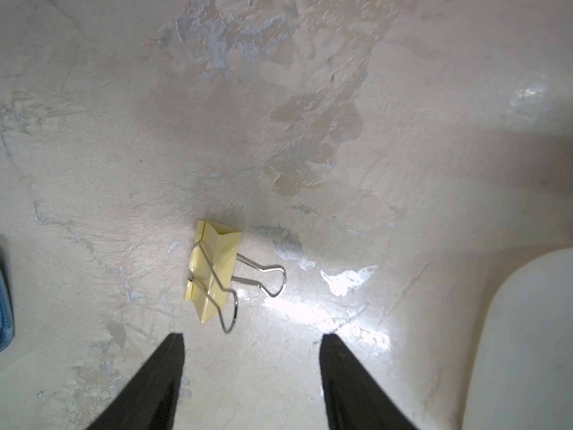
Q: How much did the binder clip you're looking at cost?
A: I can't tell what the binder clip cost from a photo.
Q: For this image, determine the depth of the scuffed beige tabletop @ (108,130). Measure in centimeters. No need to be exact. Reply in plain English.
A: The camera is 14 centimetres from the scuffed beige tabletop @ (108,130).
Q: Say the depth of the surface at (485,165). Measure in centimeters. No need to be exact. Reply in plain English.
A: Around 13 centimetres.
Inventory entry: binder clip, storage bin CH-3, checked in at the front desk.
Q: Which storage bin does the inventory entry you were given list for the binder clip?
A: Bin CH-3
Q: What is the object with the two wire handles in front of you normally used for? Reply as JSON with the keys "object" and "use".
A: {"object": "binder clip", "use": "holding sheets of paper together"}
Q: Give an estimate of the distance between the surface at (453,60) and the surface at (125,144). Measure in centimeters. No need to be exact. Reply in plain English.
A: They're about 18 centimetres apart.
Q: I want to know how far the surface at (239,195) is from the scuffed beige tabletop @ (108,130). Measure in centimeters. No need to be exact. Reply in plain English.
A: About 9 centimetres.
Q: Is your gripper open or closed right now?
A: My gripper is open, with a gap between its two fingers.
